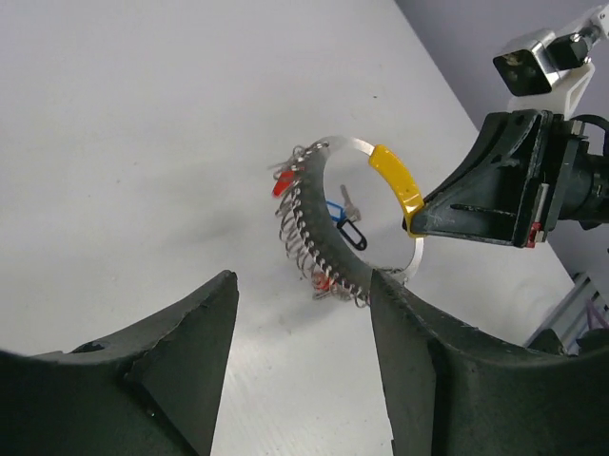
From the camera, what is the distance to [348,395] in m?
0.39

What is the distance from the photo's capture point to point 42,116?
13.81 inches

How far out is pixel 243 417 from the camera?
1.091 ft

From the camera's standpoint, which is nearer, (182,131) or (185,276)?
(185,276)

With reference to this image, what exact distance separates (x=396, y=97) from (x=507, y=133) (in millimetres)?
383

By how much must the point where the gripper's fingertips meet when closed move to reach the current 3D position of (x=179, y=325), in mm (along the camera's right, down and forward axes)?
(-30, 4, -62)

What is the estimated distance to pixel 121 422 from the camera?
6.0 centimetres

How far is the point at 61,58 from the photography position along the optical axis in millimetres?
381

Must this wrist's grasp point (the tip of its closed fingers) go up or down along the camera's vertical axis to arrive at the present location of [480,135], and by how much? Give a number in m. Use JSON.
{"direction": "up", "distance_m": 0.097}

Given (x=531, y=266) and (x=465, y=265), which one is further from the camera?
(x=531, y=266)

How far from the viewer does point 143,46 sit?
43.2cm

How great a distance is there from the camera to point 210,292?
0.12 metres

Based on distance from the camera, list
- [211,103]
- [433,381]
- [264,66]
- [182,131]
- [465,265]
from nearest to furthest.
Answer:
[433,381] → [182,131] → [211,103] → [264,66] → [465,265]

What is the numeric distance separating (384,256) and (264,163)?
0.19m

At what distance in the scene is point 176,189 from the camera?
385 mm

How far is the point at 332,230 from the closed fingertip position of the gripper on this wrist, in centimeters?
11.3

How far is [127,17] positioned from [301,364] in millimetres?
444

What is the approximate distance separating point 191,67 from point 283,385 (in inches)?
14.96

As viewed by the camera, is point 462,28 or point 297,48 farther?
point 462,28

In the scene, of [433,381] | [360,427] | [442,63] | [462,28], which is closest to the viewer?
[433,381]

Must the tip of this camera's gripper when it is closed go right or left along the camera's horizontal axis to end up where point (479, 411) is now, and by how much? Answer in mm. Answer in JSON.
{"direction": "right", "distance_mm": 27}

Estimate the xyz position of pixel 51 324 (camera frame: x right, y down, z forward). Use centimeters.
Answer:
(-20.2, 7.4, 29.4)

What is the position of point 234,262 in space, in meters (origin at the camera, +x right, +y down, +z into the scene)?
(-0.072, 0.032, 0.384)

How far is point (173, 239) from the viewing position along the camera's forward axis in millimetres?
364

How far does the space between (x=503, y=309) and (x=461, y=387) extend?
56.4cm

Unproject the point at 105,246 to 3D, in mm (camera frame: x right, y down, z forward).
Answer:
(-180, 13, 334)

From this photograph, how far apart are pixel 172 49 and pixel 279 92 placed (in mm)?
141
